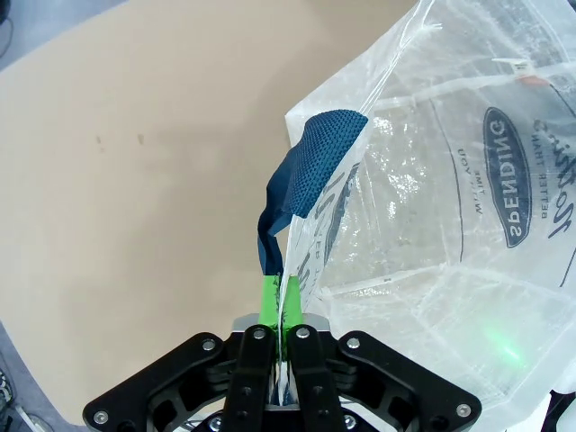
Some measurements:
How far from the camera would you say the spot at pixel (102,59) is? Measure in m. A rough figure will do. Answer in a sentence. Answer: Its depth is about 0.33 m.
Please compute the straight-line distance between the spot at pixel (131,176) and the spot at pixel (76,247). Measure in m. A rough figure will do. Answer in a sentence. Answer: They're about 0.12 m apart.
distance from camera to the spot at pixel (378,32)? Measure in m. A rough figure will do. Answer in a sentence. Answer: Its depth is about 0.38 m.
Which of the spot at pixel (129,410) and the spot at pixel (198,219) is the camera farther from? Answer in a sentence. Answer: I think the spot at pixel (198,219).
I need the actual distance from the spot at pixel (198,219) to the spot at pixel (378,32), not the on-screen one. Measure in m. A rough figure will do. Tell me briefly. Answer: approx 0.34 m
